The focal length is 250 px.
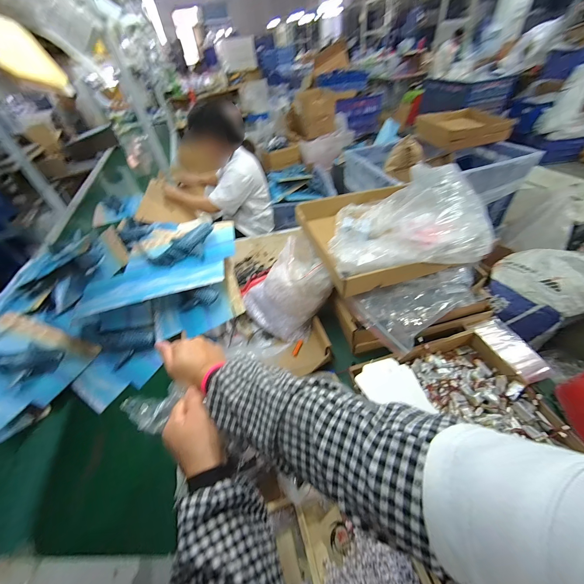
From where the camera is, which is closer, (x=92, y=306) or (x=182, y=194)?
(x=92, y=306)

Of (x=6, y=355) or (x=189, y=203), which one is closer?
(x=6, y=355)

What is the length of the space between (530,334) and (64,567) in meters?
1.529

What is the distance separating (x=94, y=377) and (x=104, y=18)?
150.7 cm

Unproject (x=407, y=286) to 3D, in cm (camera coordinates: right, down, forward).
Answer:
(27.5, -1.4, 60.1)

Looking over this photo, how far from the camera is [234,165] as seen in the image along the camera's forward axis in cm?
128.1

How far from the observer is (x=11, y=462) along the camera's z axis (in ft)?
1.991

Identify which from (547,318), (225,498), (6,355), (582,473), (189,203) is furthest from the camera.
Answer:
(189,203)

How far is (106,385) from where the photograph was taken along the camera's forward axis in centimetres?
69.9

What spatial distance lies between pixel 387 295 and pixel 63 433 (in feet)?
2.805

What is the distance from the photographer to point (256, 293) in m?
0.740

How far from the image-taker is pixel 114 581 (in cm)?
25.3

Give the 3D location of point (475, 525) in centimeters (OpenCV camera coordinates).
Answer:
(10.1, 12.8, 13.9)

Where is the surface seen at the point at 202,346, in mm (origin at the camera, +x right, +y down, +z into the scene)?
(-137, 84, 387)

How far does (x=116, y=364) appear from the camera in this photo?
2.366ft

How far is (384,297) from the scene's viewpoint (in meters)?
0.607

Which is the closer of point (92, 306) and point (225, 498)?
point (225, 498)

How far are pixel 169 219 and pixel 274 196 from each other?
119.6 centimetres

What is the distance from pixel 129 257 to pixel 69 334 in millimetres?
324

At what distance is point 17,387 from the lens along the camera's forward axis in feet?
2.160

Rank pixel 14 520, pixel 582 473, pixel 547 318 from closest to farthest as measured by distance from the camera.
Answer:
pixel 582 473
pixel 14 520
pixel 547 318

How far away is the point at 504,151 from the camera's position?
149.1cm

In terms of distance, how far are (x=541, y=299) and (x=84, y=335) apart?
1.736m
